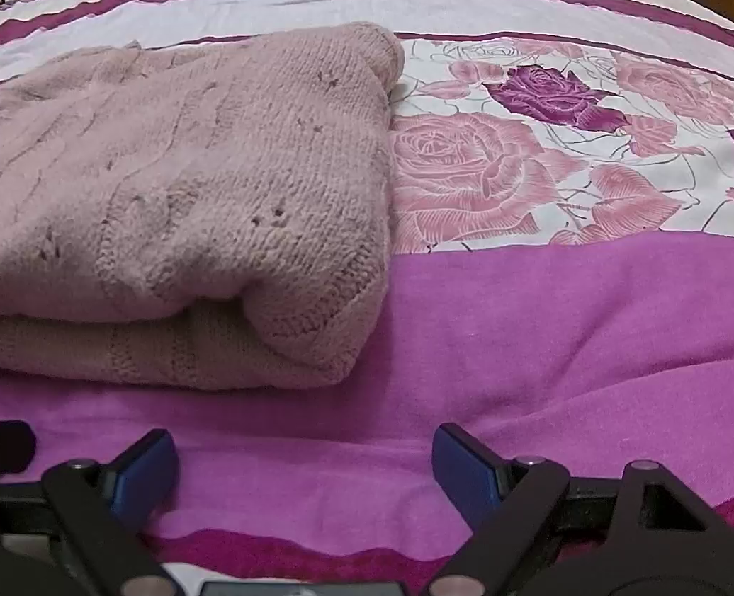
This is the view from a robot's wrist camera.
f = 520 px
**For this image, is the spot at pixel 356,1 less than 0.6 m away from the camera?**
yes

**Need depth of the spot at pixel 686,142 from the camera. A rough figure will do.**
about 0.27 m

